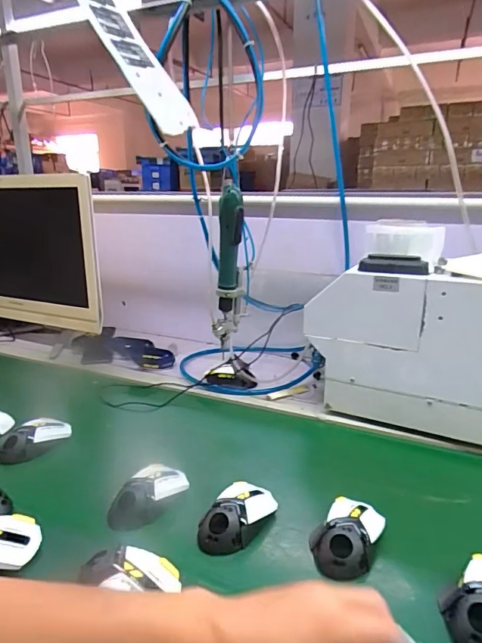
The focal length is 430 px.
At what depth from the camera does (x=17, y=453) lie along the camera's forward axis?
0.677 metres

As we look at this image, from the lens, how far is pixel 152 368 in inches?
39.36

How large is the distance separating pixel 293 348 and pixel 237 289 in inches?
12.84

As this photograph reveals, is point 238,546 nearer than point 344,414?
Yes

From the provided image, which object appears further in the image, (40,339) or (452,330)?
(40,339)

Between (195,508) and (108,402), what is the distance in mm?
330

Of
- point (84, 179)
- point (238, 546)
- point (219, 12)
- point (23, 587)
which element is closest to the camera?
point (23, 587)

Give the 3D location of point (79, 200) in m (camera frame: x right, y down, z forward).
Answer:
(-0.378, -0.283, 1.004)

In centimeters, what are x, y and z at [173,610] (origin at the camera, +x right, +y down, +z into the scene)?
(-4.9, 20.8, 30.9)

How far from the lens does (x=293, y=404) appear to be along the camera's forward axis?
0.848 metres

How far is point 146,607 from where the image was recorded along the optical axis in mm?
306

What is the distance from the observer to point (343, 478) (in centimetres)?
64.5

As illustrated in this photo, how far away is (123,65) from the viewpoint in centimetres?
36.2

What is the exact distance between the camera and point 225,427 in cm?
78.8

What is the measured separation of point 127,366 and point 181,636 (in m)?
0.767

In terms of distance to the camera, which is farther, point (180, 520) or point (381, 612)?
point (180, 520)

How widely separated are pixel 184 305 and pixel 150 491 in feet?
2.272

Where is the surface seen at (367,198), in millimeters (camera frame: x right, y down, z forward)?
(265, -258, 913)

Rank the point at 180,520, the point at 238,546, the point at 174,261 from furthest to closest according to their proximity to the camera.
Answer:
the point at 174,261, the point at 180,520, the point at 238,546

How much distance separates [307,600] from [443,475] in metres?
0.417

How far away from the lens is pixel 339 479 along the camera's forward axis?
0.645m

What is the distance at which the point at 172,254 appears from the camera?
1183mm

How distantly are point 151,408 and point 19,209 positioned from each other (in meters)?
0.672
